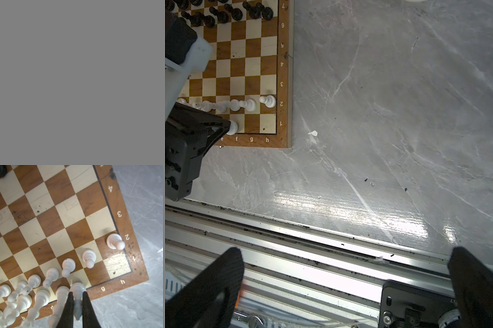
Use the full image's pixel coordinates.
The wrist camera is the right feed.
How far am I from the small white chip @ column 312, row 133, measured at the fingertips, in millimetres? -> 217 millimetres
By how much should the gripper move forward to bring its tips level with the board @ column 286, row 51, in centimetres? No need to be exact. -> 25 centimetres
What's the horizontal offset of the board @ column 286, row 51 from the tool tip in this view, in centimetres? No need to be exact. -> left: 8 centimetres
